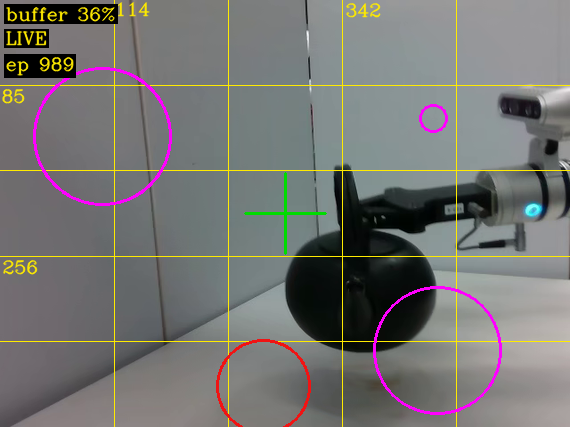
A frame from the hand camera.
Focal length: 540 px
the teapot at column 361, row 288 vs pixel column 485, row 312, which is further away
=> pixel column 485, row 312
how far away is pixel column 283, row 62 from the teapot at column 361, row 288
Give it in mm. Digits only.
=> 544
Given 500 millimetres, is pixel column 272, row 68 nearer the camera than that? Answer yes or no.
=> No.
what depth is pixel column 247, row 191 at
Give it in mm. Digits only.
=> 783
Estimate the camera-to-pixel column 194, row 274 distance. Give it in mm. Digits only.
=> 691
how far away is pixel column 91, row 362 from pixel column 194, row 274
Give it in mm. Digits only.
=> 173
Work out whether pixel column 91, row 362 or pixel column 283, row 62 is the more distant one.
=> pixel column 283, row 62
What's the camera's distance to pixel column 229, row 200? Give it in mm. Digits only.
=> 749
